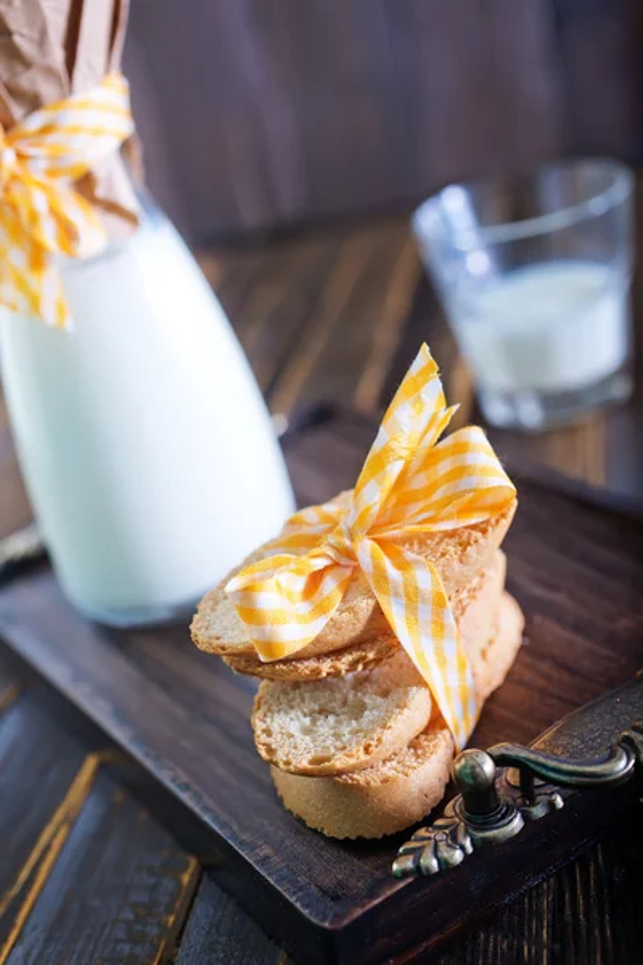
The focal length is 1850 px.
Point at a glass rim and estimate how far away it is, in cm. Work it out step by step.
Position in the image: (537, 221)
Endpoints: (413, 230), (634, 182)
Apparent size = sqrt((634 - 413)**2 + (230 - 182)**2) = 226 px
Physical size ~ 7.9 cm
Distance from the camera = focal length * physical size / apparent size = 1850 * 7.9 / 226 = 64.7 cm
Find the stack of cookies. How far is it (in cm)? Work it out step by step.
Position in the image: (368, 692)
Endpoints: (278, 792), (513, 502)
Apparent size = sqrt((513 - 278)**2 + (792 - 502)**2) = 373 px
Physical size ~ 8.8 cm
Distance from the camera = focal length * physical size / apparent size = 1850 * 8.8 / 373 = 43.6 cm
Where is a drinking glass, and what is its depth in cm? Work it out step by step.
Position in the image: (539, 288)
Endpoints: (526, 176), (555, 423)
Apparent size = sqrt((555 - 526)**2 + (423 - 176)**2) = 249 px
Physical size ~ 8.9 cm
Distance from the camera = focal length * physical size / apparent size = 1850 * 8.9 / 249 = 66.1 cm
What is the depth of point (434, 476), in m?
0.438
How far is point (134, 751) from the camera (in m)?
0.485
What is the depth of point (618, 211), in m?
0.660
